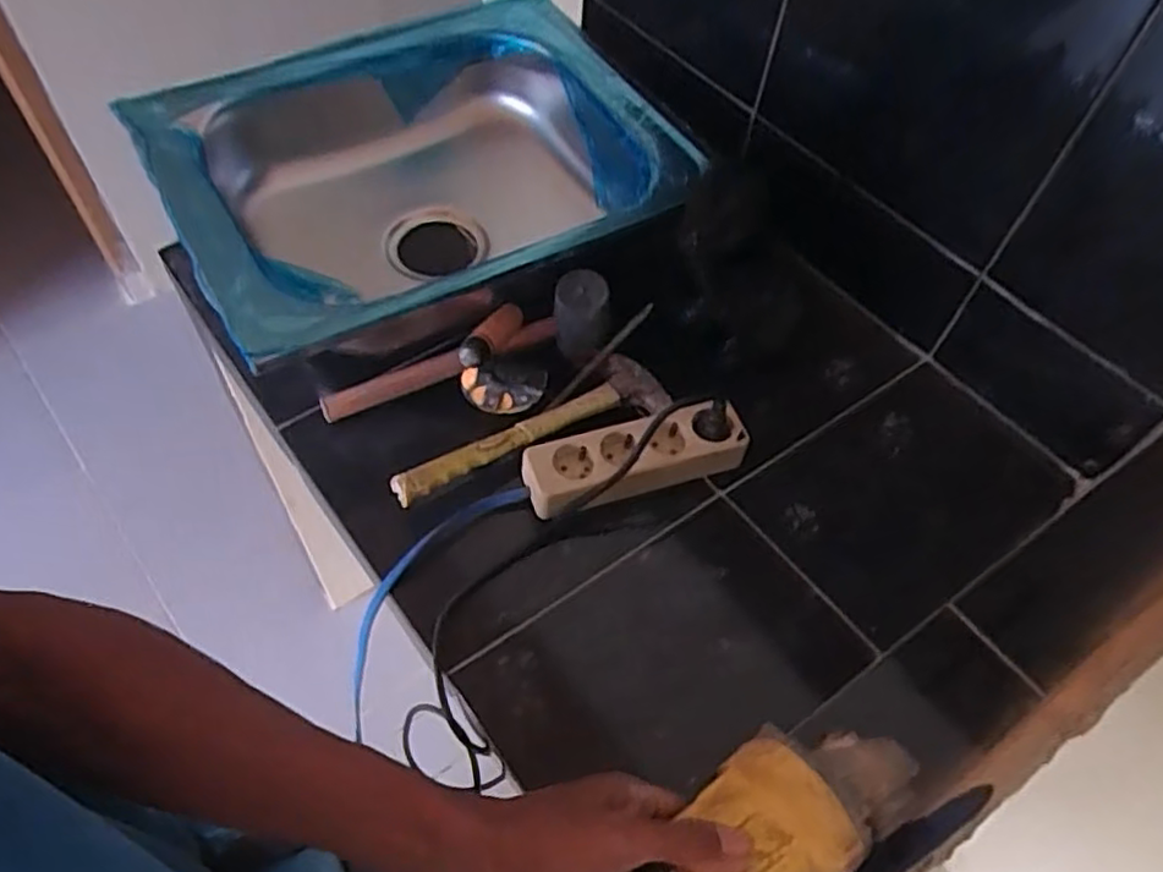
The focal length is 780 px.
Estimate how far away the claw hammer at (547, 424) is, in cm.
71.4
